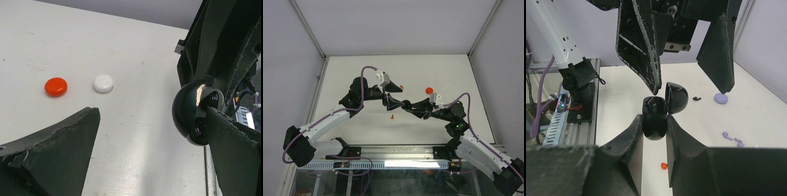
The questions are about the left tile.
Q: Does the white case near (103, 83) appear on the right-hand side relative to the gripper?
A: nope
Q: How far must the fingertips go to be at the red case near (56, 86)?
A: 38.2 centimeters
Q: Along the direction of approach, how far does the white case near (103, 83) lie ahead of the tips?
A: 23.9 centimeters
